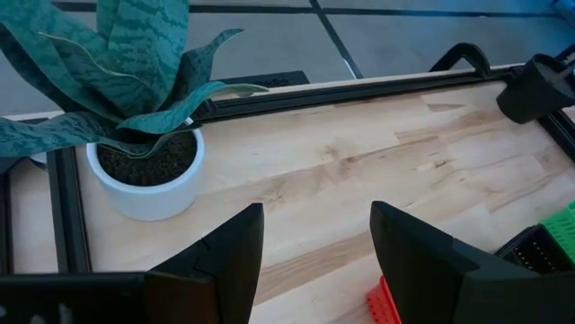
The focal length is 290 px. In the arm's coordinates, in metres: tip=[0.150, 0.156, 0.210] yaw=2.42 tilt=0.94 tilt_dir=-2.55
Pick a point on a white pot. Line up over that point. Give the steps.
White pot: at (147, 171)
Where the gripper would land: (228, 295)
Error right in the image ≈ -0.092 m
Error up in the image ≈ 0.091 m
Image right, in the arm's axes = (cos(yaw), sin(yaw)) = (cos(2.42), sin(2.42)) = (-0.751, 0.661)
Image up, in the arm's axes = (-sin(yaw), cos(yaw)) = (-0.661, -0.751)
Move = error right × image right + error up × image up = -0.092 × (-0.751, 0.661) + 0.091 × (-0.661, -0.751) = (0.009, -0.129) m
Target = tip + move = (0.150, 0.156) + (0.009, -0.129) = (0.159, 0.027) m
Length of the move = √(0.009² + (-0.129)²) = 0.129 m
Lined up already (within 0.02 m)? 0.129 ≥ 0.02, so no
